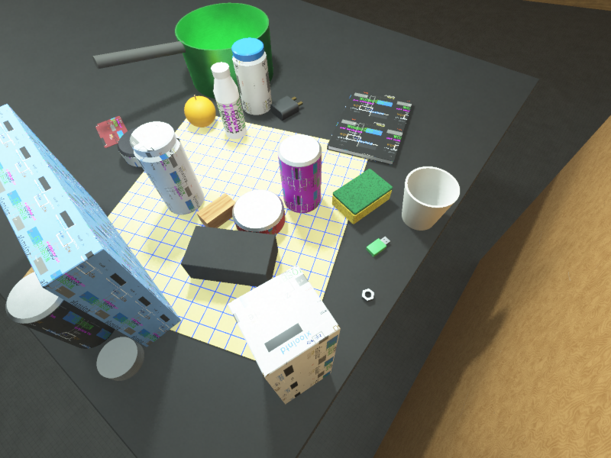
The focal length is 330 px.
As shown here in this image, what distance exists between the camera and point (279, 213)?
53.0 cm

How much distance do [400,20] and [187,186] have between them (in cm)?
249.2

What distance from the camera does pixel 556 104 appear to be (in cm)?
182.8

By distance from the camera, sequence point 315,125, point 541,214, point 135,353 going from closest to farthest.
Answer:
point 135,353, point 315,125, point 541,214

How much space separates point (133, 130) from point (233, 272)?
1.283 ft

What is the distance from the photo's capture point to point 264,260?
0.469 metres

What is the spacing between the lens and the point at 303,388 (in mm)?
400

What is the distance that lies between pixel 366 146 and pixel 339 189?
141mm

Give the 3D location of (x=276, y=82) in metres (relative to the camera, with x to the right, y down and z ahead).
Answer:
(-0.070, -0.348, 0.784)

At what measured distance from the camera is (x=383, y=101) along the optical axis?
0.713 meters

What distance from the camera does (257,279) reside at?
0.476 meters

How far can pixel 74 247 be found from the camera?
30.1 cm

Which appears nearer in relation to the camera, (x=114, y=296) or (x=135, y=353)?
(x=114, y=296)

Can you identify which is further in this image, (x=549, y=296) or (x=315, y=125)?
(x=315, y=125)

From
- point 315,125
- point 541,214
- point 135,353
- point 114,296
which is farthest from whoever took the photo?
point 541,214

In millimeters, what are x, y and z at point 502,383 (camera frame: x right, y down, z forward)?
(261, 205, 440)

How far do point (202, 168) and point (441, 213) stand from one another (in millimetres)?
436

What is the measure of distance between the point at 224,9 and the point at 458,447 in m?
0.955

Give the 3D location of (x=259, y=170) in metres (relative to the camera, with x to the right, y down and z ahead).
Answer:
(-0.088, -0.111, 0.629)

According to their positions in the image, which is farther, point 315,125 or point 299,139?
point 315,125

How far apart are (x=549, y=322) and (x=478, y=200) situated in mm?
1196

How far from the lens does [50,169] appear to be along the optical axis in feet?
1.174

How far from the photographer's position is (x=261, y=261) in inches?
18.45
